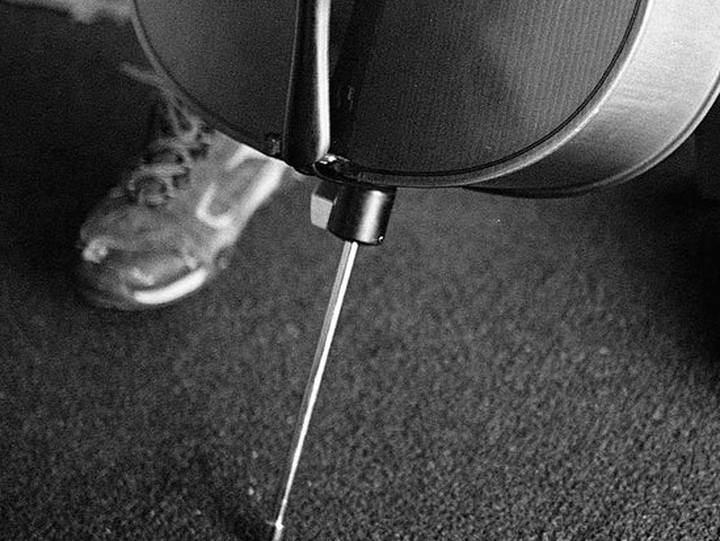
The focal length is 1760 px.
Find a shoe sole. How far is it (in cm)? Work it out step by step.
Pixel: (196, 275)
Opposite edges: (97, 307), (285, 170)
Apparent size = sqrt((285 - 97)**2 + (307 - 170)**2) = 233 px
Physical size ~ 15.7 cm
Distance = focal length * physical size / apparent size = 1760 * 15.7 / 233 = 118.6 cm
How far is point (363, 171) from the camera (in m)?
0.94
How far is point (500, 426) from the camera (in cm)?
109.1
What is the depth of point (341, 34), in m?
0.94
